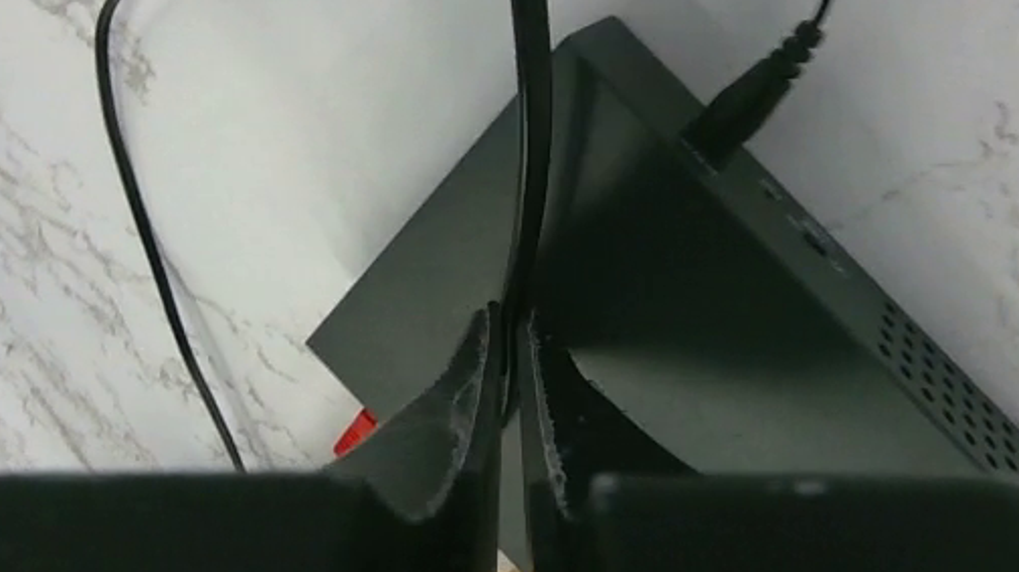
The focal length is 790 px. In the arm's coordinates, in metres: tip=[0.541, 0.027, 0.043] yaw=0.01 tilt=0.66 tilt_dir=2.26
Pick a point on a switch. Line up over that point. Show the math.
Switch: pixel (726, 320)
Where the gripper would land: (570, 269)
Error right in the picture ≈ 0.039 m
Error up in the picture ≈ 0.010 m, after correcting for the viewing angle (in raw pixels, the point is below the landing spot)
Picture right, in the arm's axes = (cos(yaw), sin(yaw)) = (cos(0.01), sin(0.01)) = (1.000, 0.010)
Picture up, in the arm's axes = (-sin(yaw), cos(yaw)) = (-0.010, 1.000)
Move = error right × picture right + error up × picture up = 0.039 × (1.000, 0.010) + 0.010 × (-0.010, 1.000) = (0.039, 0.010) m
New position = tip + move = (0.541, 0.027) + (0.039, 0.010) = (0.580, 0.037) m
Length of the move = √(0.039² + 0.010²) = 0.040 m
Lined up before the move (within 0.02 m)? 0.040 ≥ 0.02, so no
